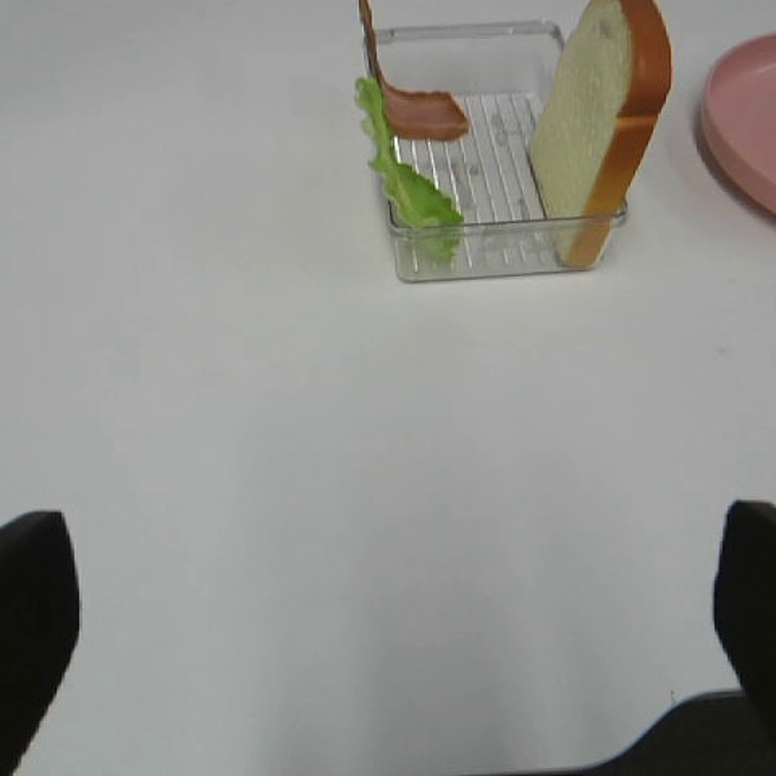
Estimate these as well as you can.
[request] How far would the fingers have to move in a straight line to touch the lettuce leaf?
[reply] 35.4 centimetres
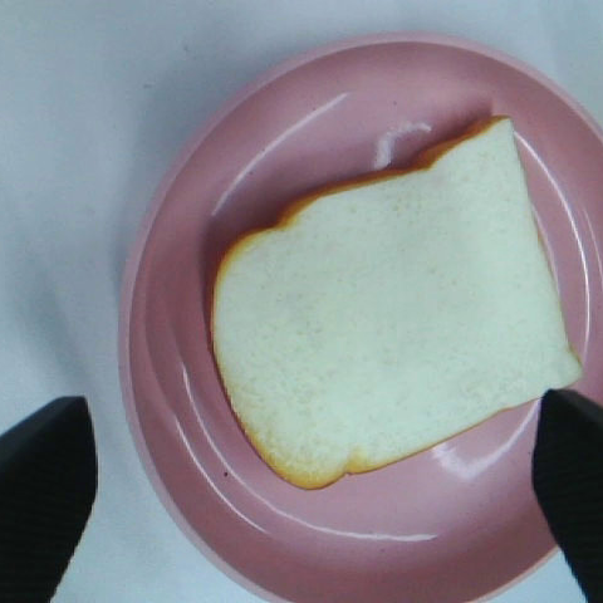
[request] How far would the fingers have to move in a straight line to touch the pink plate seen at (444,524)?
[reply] 16.3 centimetres
